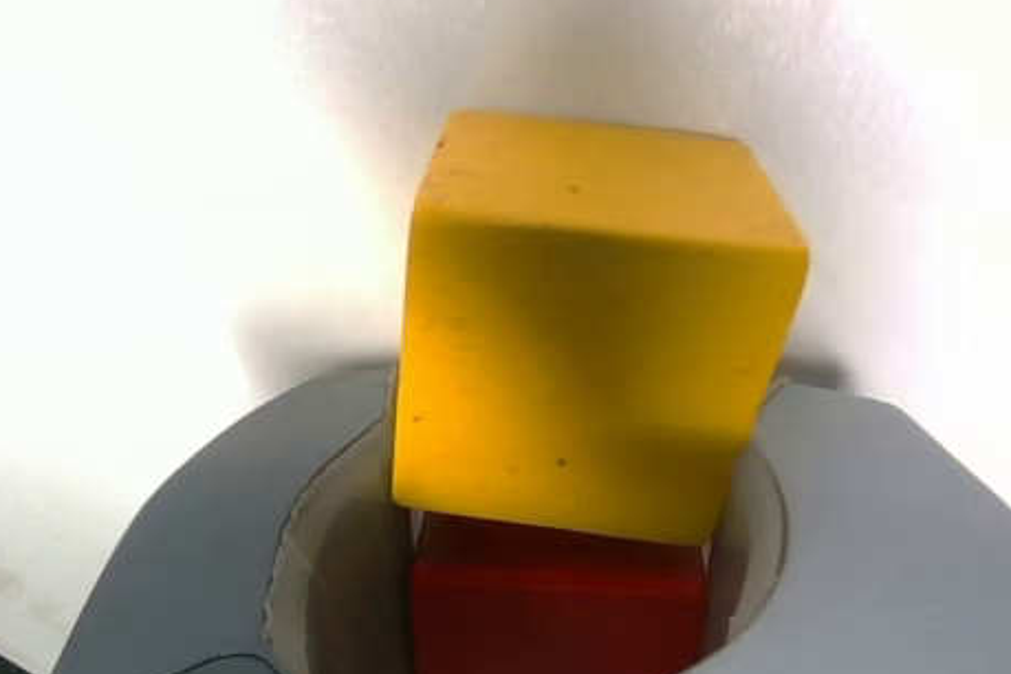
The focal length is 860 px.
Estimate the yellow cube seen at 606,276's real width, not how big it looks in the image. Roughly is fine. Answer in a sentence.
A gripper closing on the yellow cube seen at 606,276 needs an opening of about 0.04 meters.
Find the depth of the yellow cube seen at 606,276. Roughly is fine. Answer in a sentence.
Seen from the camera, the yellow cube seen at 606,276 lies at a depth of 0.09 meters.
